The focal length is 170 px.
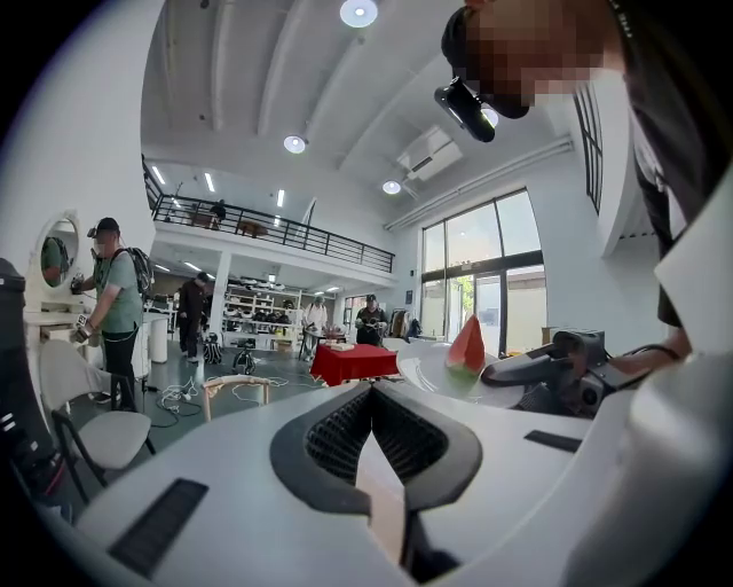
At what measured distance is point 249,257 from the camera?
385.5 centimetres

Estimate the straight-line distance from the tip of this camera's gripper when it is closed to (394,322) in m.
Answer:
5.21

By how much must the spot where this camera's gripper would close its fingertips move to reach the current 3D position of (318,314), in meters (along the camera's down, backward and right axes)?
(0.314, -3.495, -1.087)

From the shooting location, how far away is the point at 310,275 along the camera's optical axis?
5357 mm

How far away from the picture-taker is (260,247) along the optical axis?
386.9 cm

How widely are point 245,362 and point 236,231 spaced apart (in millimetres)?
3452

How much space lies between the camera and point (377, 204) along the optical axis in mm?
6135

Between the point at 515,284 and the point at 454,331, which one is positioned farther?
the point at 454,331

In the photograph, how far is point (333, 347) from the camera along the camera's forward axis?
173.9cm

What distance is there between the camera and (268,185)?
4569 millimetres

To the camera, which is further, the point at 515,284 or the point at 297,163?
the point at 297,163

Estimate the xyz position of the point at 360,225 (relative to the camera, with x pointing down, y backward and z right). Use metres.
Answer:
(-2.565, -5.942, -0.349)

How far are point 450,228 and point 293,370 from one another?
5446 millimetres

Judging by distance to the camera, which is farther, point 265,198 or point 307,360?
point 265,198

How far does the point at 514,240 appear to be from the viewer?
10.710ft

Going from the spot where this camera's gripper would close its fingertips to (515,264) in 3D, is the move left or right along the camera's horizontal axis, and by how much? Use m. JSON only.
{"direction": "right", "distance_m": 3.248}

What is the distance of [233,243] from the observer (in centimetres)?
355.7

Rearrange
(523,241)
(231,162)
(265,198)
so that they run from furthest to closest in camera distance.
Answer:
(265,198) → (231,162) → (523,241)

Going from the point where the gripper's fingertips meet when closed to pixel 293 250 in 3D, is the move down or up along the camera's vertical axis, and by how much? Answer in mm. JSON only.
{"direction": "up", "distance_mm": 1290}

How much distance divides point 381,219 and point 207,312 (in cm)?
708.1

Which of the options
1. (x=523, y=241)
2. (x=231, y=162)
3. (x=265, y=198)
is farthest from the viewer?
(x=265, y=198)

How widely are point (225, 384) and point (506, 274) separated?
189.88 inches

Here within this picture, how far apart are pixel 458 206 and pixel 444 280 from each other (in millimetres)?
2152

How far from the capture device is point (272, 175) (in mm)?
4369

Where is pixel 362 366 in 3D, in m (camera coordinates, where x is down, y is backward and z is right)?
(0.609, -1.484, -0.067)

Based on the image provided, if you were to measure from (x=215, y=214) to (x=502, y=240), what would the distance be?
7.42 meters

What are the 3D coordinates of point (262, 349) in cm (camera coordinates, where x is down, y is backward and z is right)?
(142.7, -428.3, -295.2)
